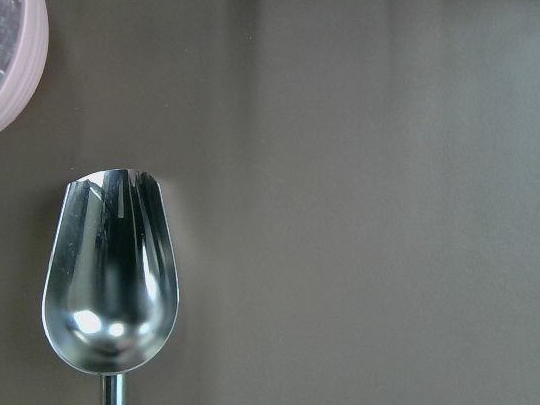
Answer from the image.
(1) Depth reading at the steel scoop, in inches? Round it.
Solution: 13 inches
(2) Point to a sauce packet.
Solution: I can't spot any sauce packet.
